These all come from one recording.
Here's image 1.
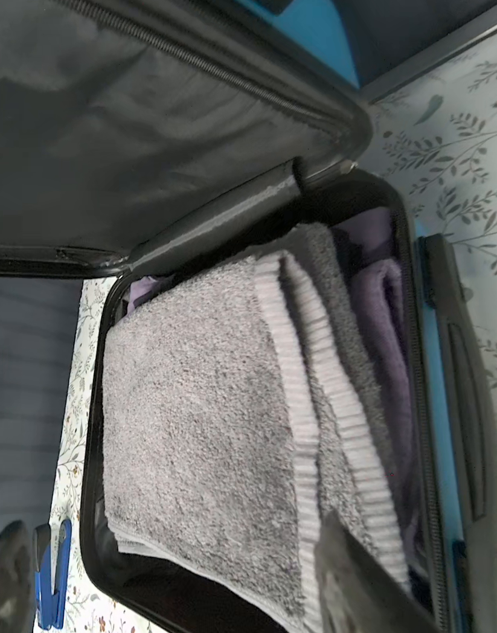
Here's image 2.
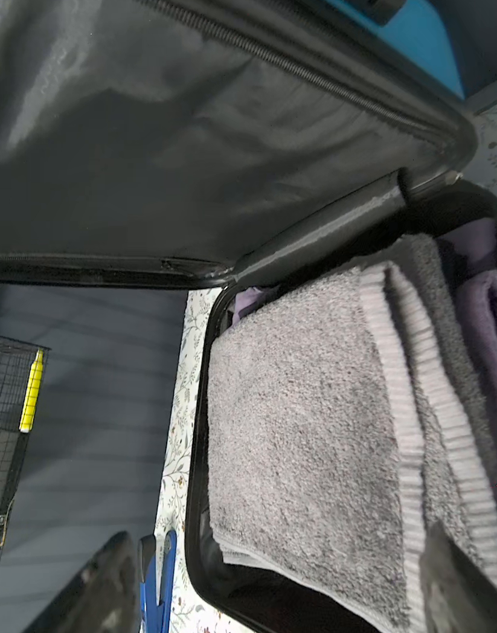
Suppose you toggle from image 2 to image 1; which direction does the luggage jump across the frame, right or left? Left
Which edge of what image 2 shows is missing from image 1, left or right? Left
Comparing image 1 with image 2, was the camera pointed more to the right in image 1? Yes
